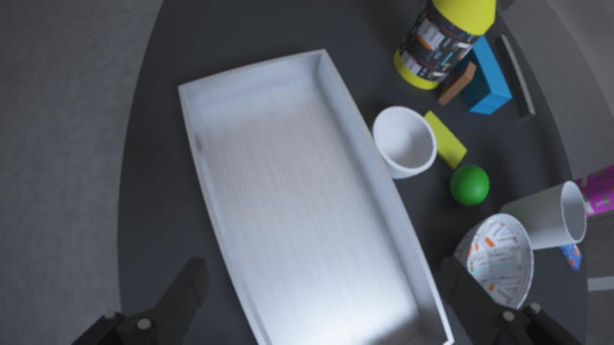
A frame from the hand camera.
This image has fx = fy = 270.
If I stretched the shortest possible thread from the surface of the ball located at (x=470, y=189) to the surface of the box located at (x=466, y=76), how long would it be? 3.1in
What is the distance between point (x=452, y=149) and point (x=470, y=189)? 2.4in
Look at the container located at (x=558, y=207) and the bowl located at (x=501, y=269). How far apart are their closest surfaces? 0.3in
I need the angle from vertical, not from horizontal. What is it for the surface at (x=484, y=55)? 90 deg
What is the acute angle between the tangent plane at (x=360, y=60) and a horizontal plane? 0 deg
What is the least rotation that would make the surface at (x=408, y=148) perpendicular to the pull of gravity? 0 deg
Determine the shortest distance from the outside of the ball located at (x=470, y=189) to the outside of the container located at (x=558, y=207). 1.8in
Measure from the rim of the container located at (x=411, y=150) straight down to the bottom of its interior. 1.0in
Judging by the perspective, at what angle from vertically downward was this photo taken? 19 deg
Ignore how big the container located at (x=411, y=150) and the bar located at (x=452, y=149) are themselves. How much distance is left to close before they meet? 0.3in
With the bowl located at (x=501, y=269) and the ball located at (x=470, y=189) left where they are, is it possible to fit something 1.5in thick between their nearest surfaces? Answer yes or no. no
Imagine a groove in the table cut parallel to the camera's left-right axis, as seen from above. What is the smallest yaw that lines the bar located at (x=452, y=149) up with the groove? 46 deg
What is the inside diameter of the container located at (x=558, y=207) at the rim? 2.2in
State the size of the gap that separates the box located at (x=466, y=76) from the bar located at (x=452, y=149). 1.0in
